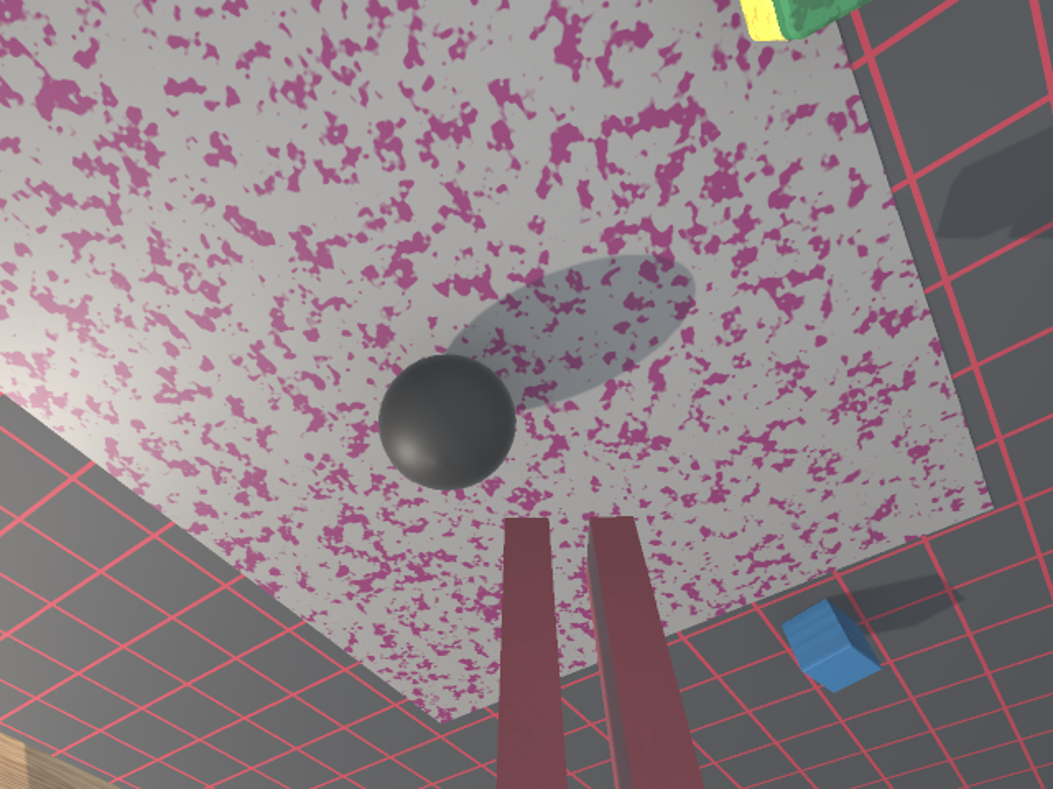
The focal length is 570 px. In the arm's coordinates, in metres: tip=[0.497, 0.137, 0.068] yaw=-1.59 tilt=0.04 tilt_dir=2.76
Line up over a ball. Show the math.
Ball: pixel (446, 421)
Going straight down, the gripper lands at: (555, 393)
Offset right in the picture ~ -0.030 m
Offset up in the picture ~ 0.013 m (measured parallel to the ground, though from here the point appears below the landing spot)
Picture right, in the arm's axes = (cos(yaw), sin(yaw)) = (cos(-1.59), sin(-1.59)) = (-0.019, -1.000)
Picture up, in the arm's axes = (-sin(yaw), cos(yaw)) = (1.000, -0.019)
Move = offset right * picture right + offset up * picture up = -0.030 * (-0.019, -1.000) + 0.013 * (1.000, -0.019) = (0.014, 0.030) m
Target = tip + move = (0.497, 0.137) + (0.014, 0.030) = (0.511, 0.167) m
Distance to move = sqrt(0.014**2 + 0.030**2) = 0.033 m
Lined up to begin with (within 0.02 m)? 0.033 >= 0.02, so no
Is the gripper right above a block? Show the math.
Block: pixel (830, 646)
Going straight down, the gripper lands at: (555, 393)
Offset right in the picture ~ 0.109 m
Offset up in the picture ~ -0.105 m
Picture right, in the arm's axes = (cos(yaw), sin(yaw)) = (cos(-1.59), sin(-1.59)) = (-0.019, -1.000)
Picture up, in the arm's axes = (-sin(yaw), cos(yaw)) = (1.000, -0.019)
Move = offset right * picture right + offset up * picture up = 0.109 * (-0.019, -1.000) + (-0.105) * (1.000, -0.019) = (-0.107, -0.107) m
Target = tip + move = (0.497, 0.137) + (-0.107, -0.107) = (0.390, 0.030) m
Distance to move = sqrt((-0.107)**2 + (-0.107)**2) = 0.151 m
Lined up (within 0.02 m)? 0.151 >= 0.02, so no
